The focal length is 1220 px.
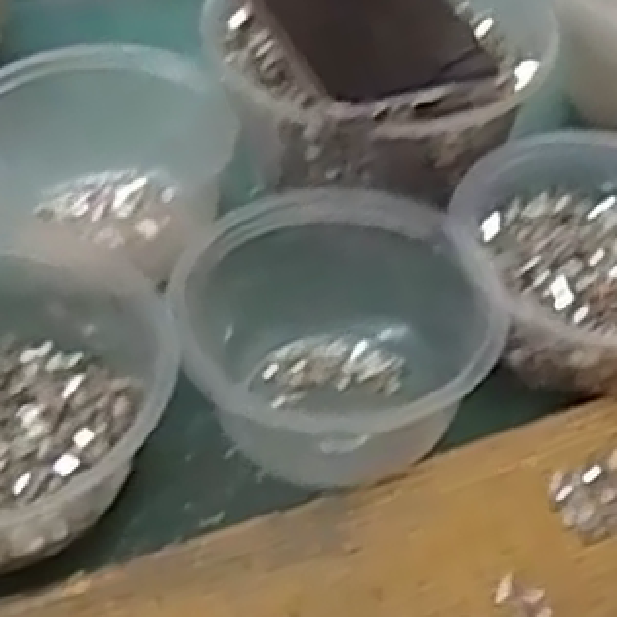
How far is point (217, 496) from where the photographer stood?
1.439ft

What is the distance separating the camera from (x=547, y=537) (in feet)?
1.352

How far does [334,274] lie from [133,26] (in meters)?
0.218

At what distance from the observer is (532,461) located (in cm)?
43.8

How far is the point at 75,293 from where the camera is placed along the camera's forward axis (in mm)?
445

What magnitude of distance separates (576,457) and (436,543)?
6.4 cm

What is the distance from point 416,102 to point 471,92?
0.078 ft

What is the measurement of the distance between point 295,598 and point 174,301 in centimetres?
10.7

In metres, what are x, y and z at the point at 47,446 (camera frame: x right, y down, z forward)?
(-0.090, 0.048, 0.422)

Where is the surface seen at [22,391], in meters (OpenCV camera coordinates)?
(-0.102, 0.030, 0.439)

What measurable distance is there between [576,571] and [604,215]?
0.158 meters

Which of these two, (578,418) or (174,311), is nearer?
(174,311)

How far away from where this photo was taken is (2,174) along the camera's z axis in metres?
0.602

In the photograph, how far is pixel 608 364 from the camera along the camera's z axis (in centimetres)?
43.9

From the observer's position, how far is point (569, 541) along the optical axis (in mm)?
410

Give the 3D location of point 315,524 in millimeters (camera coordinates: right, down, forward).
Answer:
(2, 75, 422)

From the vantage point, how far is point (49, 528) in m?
0.396

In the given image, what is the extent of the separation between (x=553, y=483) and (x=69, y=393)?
0.175 metres

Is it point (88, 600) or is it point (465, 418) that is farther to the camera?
point (465, 418)

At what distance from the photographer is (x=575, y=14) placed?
54.8cm
